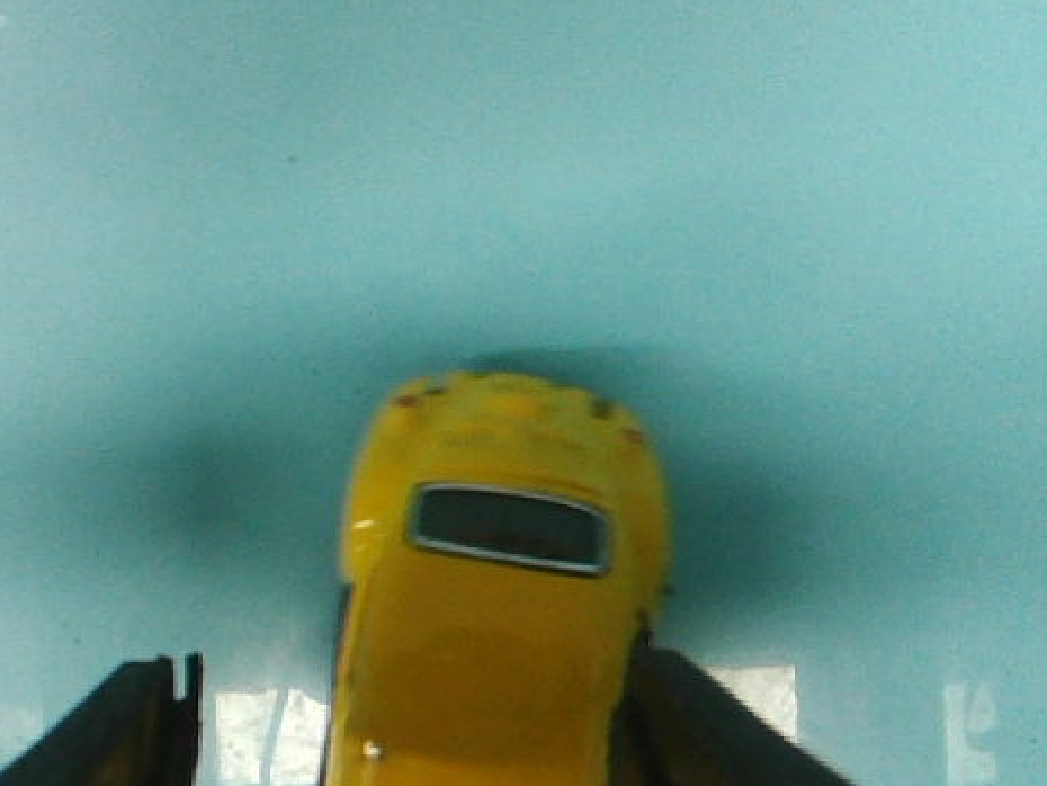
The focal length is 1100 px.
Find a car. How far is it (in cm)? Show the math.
Pixel: (505, 525)
Edges: (334, 694), (606, 736)
Size in the image = sqrt((606 - 334)**2 + (736 - 694)**2) = 275 px
Actual size ~ 3.2 cm
Distance = focal length * actual size / size in the image = 1100 * 3.2 / 275 = 12.8 cm
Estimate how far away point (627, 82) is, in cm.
17.9
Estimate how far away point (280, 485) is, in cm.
18.7
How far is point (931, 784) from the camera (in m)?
0.18
